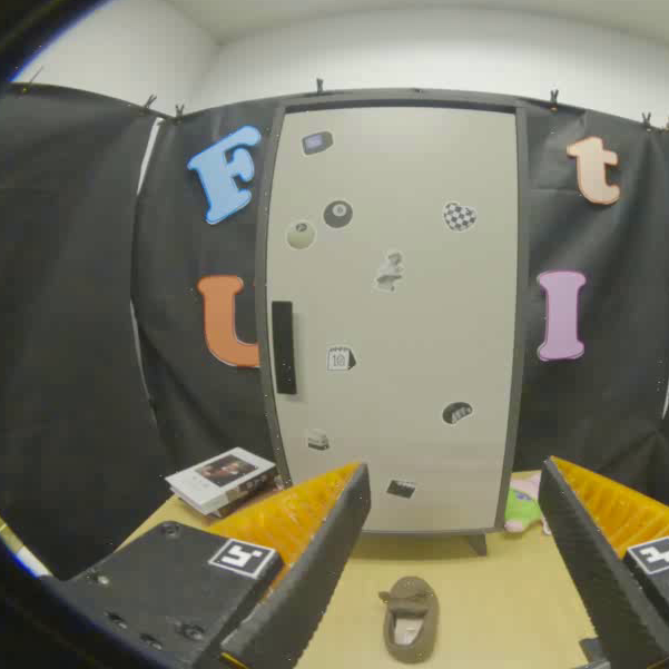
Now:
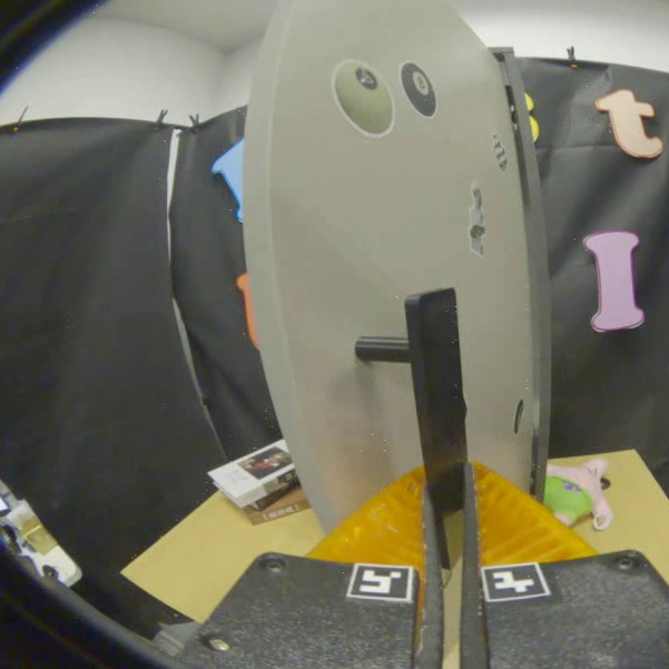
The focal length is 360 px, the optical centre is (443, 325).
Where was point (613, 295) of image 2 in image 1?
[559, 328]
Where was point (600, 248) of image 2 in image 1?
[551, 285]
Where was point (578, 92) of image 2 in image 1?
[551, 136]
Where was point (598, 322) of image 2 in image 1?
[543, 351]
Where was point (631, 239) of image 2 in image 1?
[579, 279]
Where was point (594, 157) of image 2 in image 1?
[556, 200]
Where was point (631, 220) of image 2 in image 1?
[582, 261]
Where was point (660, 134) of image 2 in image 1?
[620, 182]
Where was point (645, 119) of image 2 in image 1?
[608, 167]
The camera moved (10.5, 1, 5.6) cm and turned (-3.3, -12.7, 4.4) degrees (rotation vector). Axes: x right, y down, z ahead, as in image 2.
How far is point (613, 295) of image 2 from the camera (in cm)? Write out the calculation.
Match in image 1: (559, 328)
Lens distortion: too large to triangulate
Estimated depth ≈ 90.6 cm
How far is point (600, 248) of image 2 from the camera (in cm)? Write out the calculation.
Match in image 1: (551, 285)
Lens distortion: too large to triangulate
Estimated depth ≈ 89.8 cm
